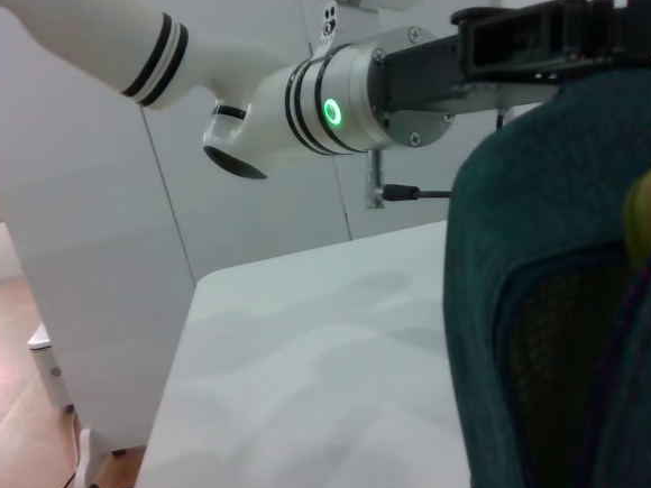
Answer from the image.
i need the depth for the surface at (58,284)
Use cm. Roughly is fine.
Roughly 159 cm.
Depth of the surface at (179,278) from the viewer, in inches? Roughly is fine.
62 in or so.
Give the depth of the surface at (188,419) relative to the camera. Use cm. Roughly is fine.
Roughly 46 cm.
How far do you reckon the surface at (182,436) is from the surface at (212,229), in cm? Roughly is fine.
I'd say 113 cm.
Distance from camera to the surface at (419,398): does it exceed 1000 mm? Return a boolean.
False
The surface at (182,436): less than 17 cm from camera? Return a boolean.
False
